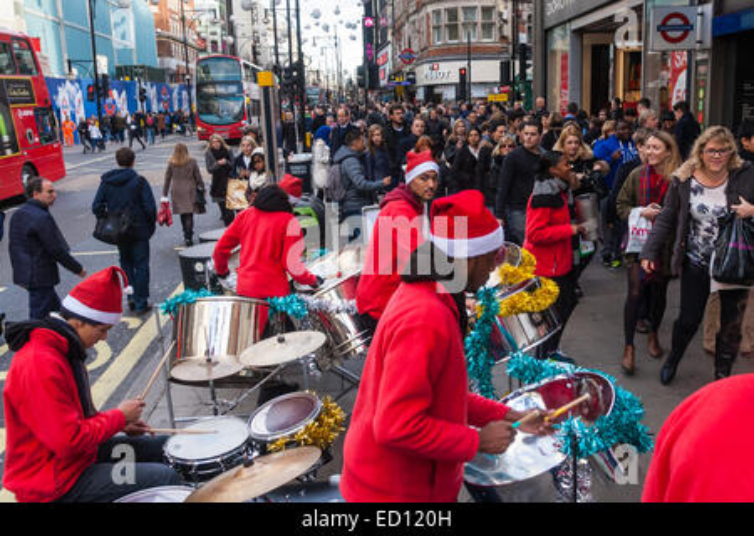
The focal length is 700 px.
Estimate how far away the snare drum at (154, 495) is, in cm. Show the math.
Endpoints: (117, 499), (189, 496)
Actual size ≈ 28.8 cm
Apparent size = √((189 - 117)² + (499 - 496)²) = 72 px
Distance = focal length · actual size / apparent size = 700 · 28.8 / 72 = 280.0 cm
